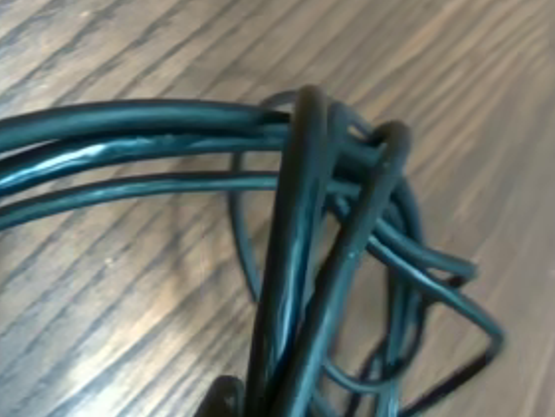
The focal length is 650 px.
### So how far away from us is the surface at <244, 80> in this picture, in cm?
Roughly 18.5 centimetres

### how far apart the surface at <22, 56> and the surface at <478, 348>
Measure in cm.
Roughly 20.4 centimetres

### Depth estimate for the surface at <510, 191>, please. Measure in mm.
Roughly 289 millimetres

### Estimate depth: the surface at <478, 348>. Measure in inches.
Roughly 10.3 inches

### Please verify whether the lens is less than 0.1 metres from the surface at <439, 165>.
No

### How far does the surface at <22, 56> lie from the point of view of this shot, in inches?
Roughly 5.6 inches

